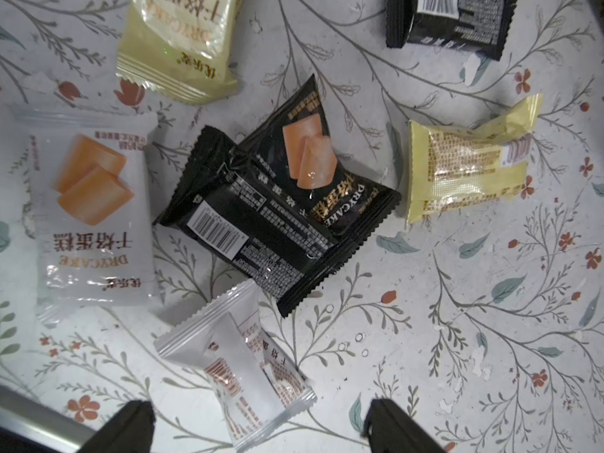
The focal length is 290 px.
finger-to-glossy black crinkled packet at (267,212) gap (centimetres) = 8.1
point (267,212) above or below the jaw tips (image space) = above
